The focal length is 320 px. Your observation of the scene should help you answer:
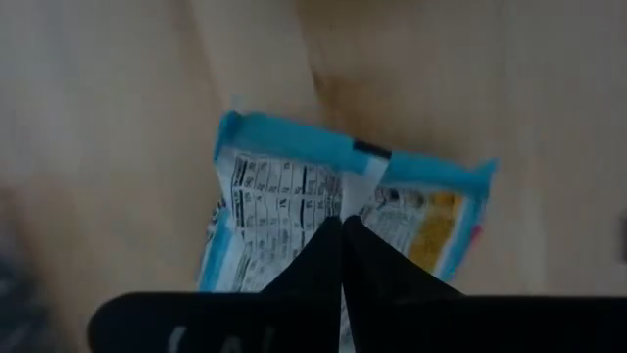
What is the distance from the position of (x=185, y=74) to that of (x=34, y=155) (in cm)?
8.5

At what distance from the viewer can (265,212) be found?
12.8 cm

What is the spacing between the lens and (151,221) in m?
0.154

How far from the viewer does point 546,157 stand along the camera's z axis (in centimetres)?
14.1

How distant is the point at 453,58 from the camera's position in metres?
0.133

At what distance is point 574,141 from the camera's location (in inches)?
5.46

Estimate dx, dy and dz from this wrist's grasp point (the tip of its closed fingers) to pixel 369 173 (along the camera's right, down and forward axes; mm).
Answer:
(11, -22, 15)

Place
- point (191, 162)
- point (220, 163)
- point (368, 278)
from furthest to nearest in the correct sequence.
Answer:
1. point (191, 162)
2. point (220, 163)
3. point (368, 278)

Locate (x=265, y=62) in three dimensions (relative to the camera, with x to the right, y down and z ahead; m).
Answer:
(-0.021, -0.051, 0.137)

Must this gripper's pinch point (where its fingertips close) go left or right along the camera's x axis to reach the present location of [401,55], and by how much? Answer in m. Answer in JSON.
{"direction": "right", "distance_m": 0.026}

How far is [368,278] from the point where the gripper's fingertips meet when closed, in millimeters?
41

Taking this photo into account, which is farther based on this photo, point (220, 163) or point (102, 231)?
point (102, 231)

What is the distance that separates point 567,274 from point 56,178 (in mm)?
251

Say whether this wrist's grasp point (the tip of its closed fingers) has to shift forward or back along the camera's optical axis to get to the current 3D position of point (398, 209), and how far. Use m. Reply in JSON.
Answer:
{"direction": "forward", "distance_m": 0.024}

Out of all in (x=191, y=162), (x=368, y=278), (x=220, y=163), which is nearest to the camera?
(x=368, y=278)

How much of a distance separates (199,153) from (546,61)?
0.512 feet

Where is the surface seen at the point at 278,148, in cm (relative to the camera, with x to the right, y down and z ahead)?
(-1.5, -1.2, 12.6)

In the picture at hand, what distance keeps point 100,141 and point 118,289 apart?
76 millimetres

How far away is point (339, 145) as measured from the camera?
0.124 meters

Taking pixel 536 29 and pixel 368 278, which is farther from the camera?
pixel 536 29

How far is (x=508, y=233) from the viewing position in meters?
0.149

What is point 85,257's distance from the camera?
0.160 meters

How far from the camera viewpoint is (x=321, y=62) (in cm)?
13.6

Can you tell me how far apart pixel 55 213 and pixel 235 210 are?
0.328 ft

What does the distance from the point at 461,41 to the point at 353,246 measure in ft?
0.341

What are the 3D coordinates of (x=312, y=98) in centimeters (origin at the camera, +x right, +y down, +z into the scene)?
(-0.2, -3.5, 13.9)
